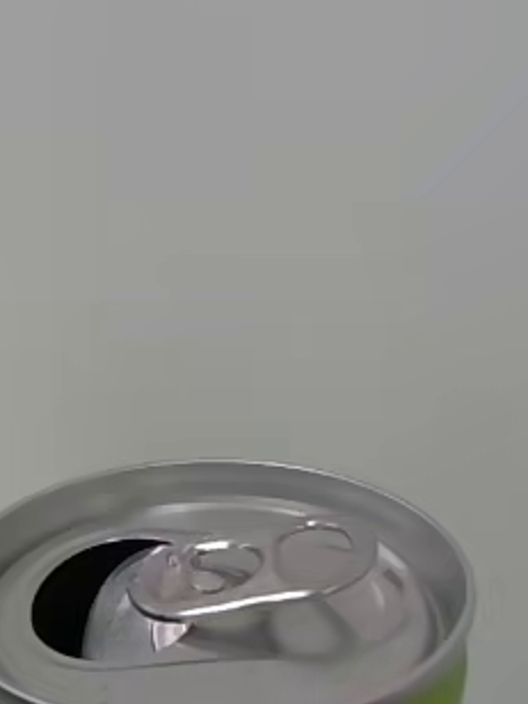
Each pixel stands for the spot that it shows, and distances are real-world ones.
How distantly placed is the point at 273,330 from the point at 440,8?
10.8 centimetres

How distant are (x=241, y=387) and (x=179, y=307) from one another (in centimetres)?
3.9

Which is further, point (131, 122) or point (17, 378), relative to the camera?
point (17, 378)

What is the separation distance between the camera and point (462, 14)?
0.831 feet

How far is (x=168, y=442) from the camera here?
1.157 ft

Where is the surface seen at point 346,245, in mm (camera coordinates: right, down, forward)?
(25, -32, 288)

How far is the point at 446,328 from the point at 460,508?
0.055 metres

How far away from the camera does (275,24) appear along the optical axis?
29.2cm

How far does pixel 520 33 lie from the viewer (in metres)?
0.244

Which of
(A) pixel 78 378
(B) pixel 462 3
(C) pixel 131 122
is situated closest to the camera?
(B) pixel 462 3

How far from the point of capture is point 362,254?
11.19 inches

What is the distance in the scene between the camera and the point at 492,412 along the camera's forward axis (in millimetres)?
264

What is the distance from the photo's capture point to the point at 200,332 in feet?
1.090

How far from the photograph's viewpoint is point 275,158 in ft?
0.983

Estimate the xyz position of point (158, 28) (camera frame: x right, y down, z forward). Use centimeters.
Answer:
(-3.6, -10.8, 32.3)

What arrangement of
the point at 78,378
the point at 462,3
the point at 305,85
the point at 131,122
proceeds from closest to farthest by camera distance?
1. the point at 462,3
2. the point at 305,85
3. the point at 131,122
4. the point at 78,378

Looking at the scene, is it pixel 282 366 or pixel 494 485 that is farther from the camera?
pixel 282 366

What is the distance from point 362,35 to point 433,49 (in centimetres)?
2.4

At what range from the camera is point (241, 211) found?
1.024 ft

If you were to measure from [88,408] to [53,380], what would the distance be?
25 mm

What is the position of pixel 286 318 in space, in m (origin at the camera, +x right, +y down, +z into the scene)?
(0.007, -0.010, 0.306)

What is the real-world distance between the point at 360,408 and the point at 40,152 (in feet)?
0.579
